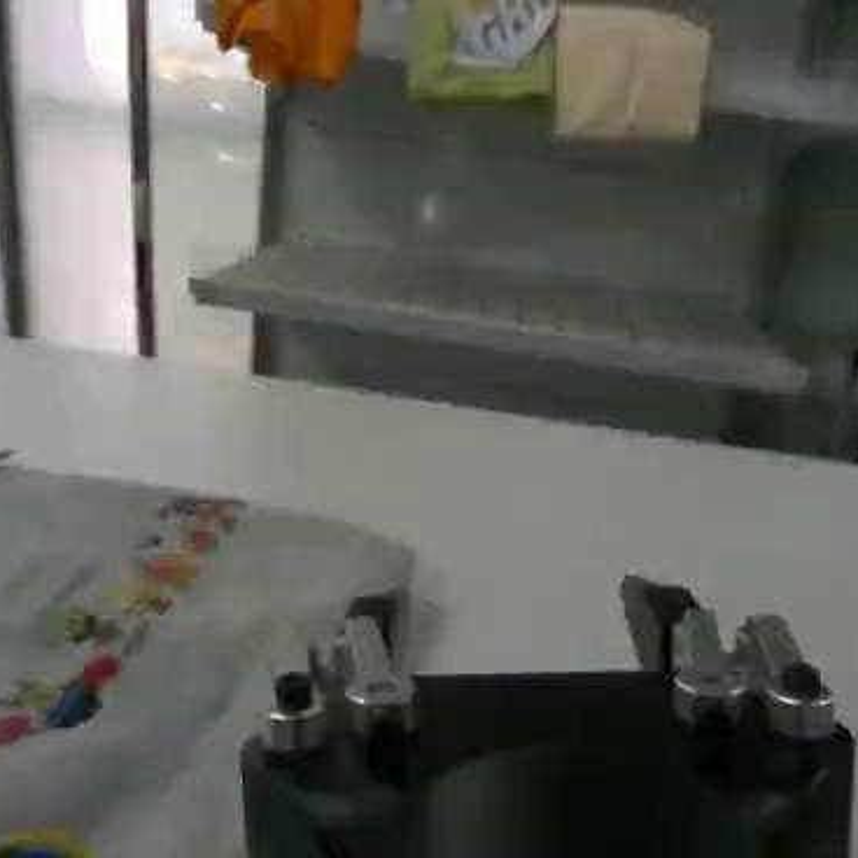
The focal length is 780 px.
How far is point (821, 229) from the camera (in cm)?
116.6
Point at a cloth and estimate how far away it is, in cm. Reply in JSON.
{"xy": [630, 52], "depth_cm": 97.7}
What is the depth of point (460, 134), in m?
1.368
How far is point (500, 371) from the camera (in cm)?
148.5
